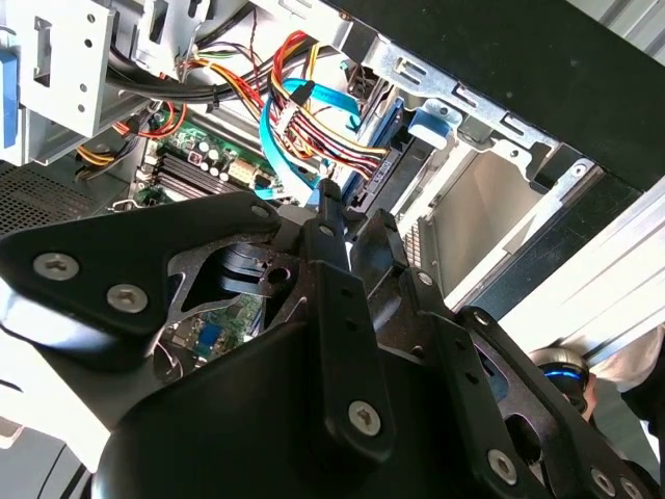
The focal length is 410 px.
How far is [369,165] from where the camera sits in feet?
0.610

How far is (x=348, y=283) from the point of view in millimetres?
97

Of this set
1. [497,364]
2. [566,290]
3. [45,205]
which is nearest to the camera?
[497,364]

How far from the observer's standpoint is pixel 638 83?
13.9 centimetres

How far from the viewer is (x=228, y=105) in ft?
1.106

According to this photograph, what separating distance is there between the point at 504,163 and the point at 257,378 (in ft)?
0.822

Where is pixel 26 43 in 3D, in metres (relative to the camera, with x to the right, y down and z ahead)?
(-0.128, -0.086, 0.171)

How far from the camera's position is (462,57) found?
141 millimetres

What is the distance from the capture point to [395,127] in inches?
7.16

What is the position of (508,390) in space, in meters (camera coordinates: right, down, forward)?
(0.046, 0.037, 0.106)

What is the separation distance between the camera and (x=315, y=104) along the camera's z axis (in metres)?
0.320

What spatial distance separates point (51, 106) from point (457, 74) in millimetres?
177

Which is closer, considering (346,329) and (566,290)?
(346,329)

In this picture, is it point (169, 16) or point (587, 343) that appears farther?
point (587, 343)

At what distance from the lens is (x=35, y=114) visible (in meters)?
0.200

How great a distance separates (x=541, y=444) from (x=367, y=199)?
13.2 cm

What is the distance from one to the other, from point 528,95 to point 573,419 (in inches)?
4.25

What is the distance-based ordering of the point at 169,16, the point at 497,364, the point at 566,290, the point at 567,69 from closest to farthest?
the point at 497,364 → the point at 567,69 → the point at 169,16 → the point at 566,290

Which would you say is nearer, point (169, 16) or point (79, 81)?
point (79, 81)

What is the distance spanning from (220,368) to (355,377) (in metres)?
0.023

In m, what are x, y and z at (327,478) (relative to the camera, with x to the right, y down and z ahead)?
(0.000, 0.034, 0.061)

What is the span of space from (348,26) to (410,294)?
0.098 meters

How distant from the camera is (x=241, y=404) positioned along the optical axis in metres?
0.065
